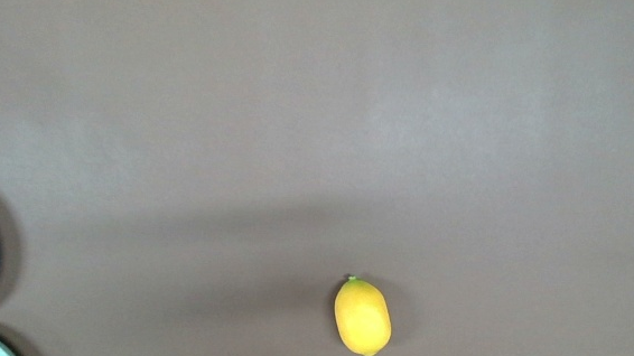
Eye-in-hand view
### Camera-to-lemon range? Measure in m. Round it.
about 0.46 meters

### With the gripper opened to 0.04 meters, will the lemon fit between the fingers?
no

### Check the length of the lemon. Measure in m. Round it.
about 0.09 meters

